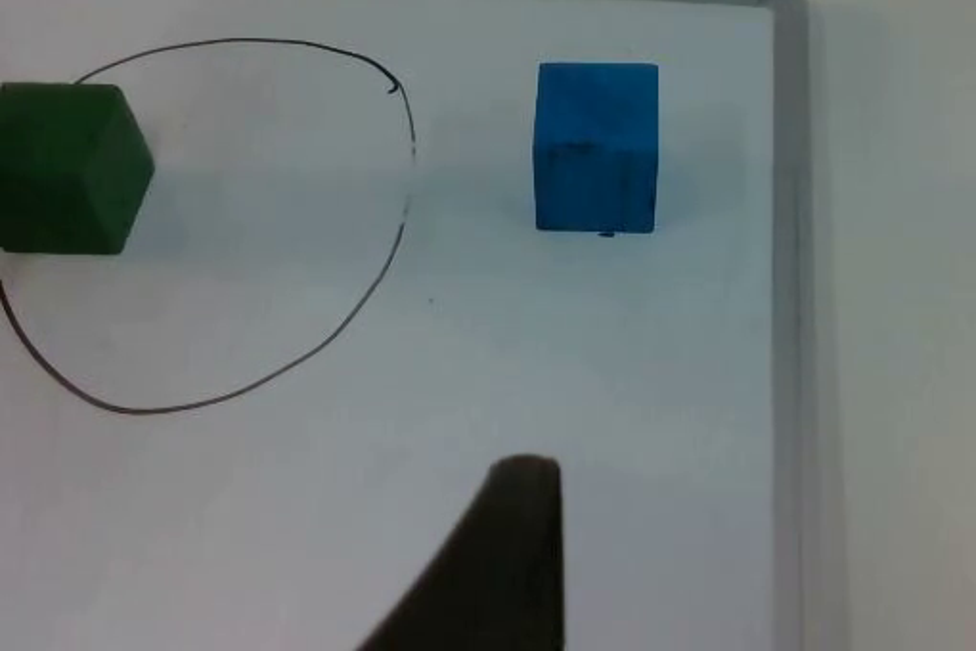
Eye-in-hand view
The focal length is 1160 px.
If the green cube near (x=75, y=165) slides left in the image, does the sideways gap between it and the blue cube near (x=596, y=146) get smaller?
no

If the blue cube near (x=596, y=146) should be pushed away from the green cube near (x=75, y=165), do the fingers go on its left or right side in the camera image?
left

